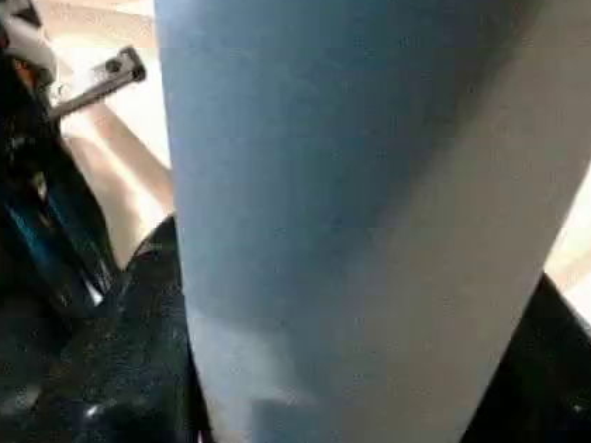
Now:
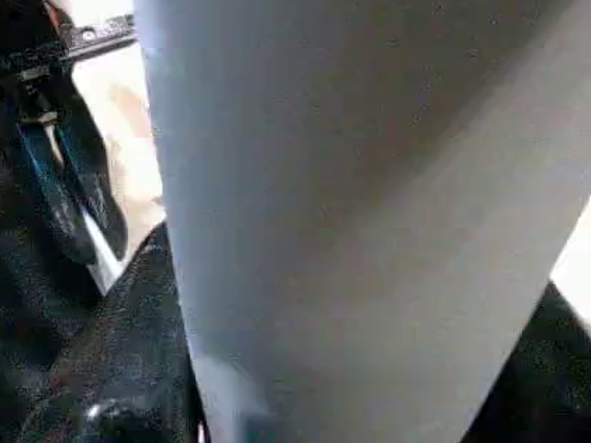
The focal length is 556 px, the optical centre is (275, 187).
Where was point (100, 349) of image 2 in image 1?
on the gripper
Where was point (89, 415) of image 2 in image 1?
on the gripper
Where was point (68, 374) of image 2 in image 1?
on the gripper
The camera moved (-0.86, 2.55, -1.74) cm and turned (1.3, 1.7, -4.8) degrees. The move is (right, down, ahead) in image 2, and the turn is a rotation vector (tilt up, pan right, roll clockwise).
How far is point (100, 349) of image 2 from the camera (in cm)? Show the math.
Same point in image 1: it moves with the camera, so can't triangulate
Depth ≈ 6.2 cm
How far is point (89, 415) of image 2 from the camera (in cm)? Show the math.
Same point in image 1: it moves with the camera, so can't triangulate
Depth ≈ 5.5 cm
